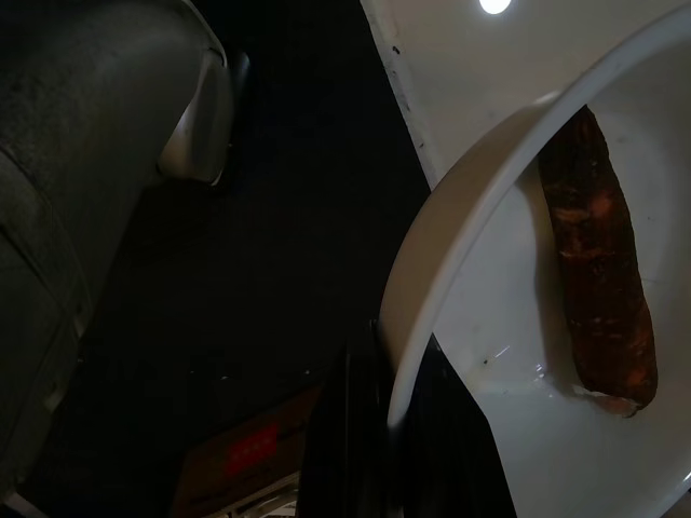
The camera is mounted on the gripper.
the spot at 475,354 distance to camera - 12.8 cm
the spot at 271,481/the spot at 430,282 farther from lens - the spot at 271,481
front-most of the spot at 663,309, the spot at 618,50 - the spot at 618,50
the spot at 618,50 to the spot at 430,282 straight line - 4.5 cm
the spot at 663,466 observed depth - 14.4 cm
depth at the spot at 517,393 - 14.1 cm
